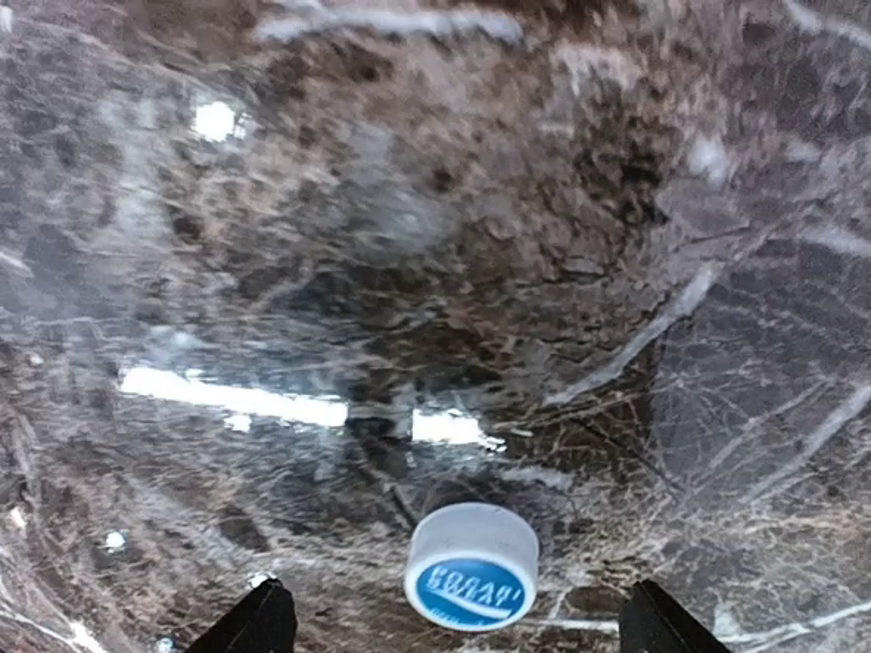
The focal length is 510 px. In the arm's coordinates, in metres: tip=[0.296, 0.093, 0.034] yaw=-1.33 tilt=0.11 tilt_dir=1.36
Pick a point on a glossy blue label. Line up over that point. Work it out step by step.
Glossy blue label: pixel (469, 593)
Spot straight below the gripper: (463, 583)
Offset right in the picture ≈ 0.001 m
Offset up in the picture ≈ -0.003 m
Picture right, in the arm's axes = (cos(yaw), sin(yaw)) = (cos(-1.33), sin(-1.33)) = (0.238, -0.971)
Picture up, in the arm's axes = (-sin(yaw), cos(yaw)) = (0.971, 0.238)
Move = offset right · picture right + offset up · picture up = 0.001 · (0.238, -0.971) + (-0.003) · (0.971, 0.238) = (-0.003, -0.002) m
New position = tip + move = (0.296, 0.093) + (-0.003, -0.002) = (0.293, 0.091) m
Distance to move = √((-0.003)² + (-0.002)²) = 0.004 m
Already lined up (within 0.02 m)? 0.004 < 0.02, so yes
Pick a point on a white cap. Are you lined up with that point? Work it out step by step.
White cap: pixel (473, 553)
Spot straight below the gripper: (463, 583)
Offset right in the picture ≈ 0.002 m
Offset up in the picture ≈ 0.009 m
Picture right, in the arm's axes = (cos(yaw), sin(yaw)) = (cos(-1.33), sin(-1.33)) = (0.238, -0.971)
Picture up, in the arm's axes = (-sin(yaw), cos(yaw)) = (0.971, 0.238)
Move = offset right · picture right + offset up · picture up = 0.002 · (0.238, -0.971) + 0.009 · (0.971, 0.238) = (0.009, 0.000) m
New position = tip + move = (0.296, 0.093) + (0.009, 0.000) = (0.305, 0.093) m
Distance to move = √(0.009² + 0.000²) = 0.009 m
Lined up (within 0.02 m)? 0.009 < 0.02, so yes
